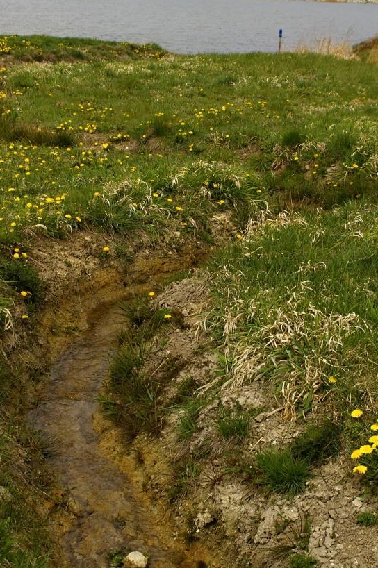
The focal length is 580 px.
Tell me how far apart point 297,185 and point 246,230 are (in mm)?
2393

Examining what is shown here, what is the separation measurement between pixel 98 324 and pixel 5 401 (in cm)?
204

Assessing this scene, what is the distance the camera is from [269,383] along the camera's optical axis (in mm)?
5527

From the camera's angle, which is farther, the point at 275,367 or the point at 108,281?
the point at 108,281

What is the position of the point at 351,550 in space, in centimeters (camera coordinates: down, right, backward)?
(188, 114, -416)

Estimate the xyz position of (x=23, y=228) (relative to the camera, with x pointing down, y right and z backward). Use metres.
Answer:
(-0.78, -2.31, -8.10)

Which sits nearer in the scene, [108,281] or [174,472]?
[174,472]

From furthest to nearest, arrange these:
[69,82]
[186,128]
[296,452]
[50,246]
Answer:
[69,82] → [186,128] → [50,246] → [296,452]

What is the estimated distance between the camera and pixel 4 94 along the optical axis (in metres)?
15.1

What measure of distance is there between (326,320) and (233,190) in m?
5.10

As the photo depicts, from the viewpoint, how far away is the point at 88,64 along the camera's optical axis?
785 inches

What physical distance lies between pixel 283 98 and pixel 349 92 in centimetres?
252

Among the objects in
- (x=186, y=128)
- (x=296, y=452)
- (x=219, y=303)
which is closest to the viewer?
(x=296, y=452)

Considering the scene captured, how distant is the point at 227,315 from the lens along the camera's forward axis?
6.44m

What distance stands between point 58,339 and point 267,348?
9.44 feet

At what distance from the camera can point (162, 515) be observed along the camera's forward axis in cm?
515

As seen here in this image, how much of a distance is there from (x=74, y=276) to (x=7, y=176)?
3.15 metres

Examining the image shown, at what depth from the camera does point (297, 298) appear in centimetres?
632

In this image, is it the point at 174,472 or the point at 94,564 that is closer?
the point at 94,564

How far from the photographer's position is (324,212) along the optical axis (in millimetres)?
9870

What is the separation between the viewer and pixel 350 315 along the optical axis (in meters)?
5.77

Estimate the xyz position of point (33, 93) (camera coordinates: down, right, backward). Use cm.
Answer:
(-520, -423, -1571)

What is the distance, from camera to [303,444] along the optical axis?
16.0 ft
